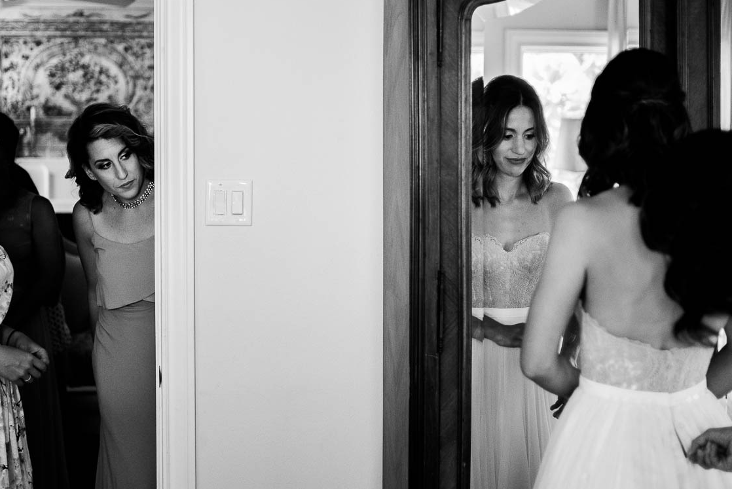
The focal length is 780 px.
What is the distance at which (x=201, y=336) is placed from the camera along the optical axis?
6.62 feet

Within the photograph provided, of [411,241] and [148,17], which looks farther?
[148,17]

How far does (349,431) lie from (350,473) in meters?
0.11

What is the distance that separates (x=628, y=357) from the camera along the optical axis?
1.34 metres

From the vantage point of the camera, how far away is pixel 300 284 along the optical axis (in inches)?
80.7

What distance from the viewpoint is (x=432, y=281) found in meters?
1.70

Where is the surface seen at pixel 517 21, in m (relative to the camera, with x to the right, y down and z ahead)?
(0.32, -0.48, 1.69)

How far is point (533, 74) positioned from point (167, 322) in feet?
3.55

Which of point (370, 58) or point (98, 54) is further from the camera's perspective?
point (98, 54)

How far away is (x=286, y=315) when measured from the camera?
205 cm

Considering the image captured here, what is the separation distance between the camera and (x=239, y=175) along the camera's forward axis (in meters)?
2.01

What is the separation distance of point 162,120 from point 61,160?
11.3ft

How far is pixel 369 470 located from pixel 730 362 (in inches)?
37.8

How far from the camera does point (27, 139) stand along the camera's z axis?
16.7 ft

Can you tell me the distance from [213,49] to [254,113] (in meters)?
0.19

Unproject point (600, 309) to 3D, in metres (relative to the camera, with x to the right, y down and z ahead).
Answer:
(0.39, 0.11, 1.34)

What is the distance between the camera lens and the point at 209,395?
2.02 m

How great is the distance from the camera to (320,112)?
2.04 meters

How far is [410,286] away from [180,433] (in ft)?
2.48

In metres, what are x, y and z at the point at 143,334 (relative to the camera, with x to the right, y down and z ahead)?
(-0.70, 0.29, 2.43)

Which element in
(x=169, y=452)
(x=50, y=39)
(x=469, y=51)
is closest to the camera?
(x=469, y=51)

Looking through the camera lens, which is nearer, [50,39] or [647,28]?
[647,28]

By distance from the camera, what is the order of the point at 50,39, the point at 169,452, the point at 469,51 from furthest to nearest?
the point at 50,39, the point at 169,452, the point at 469,51
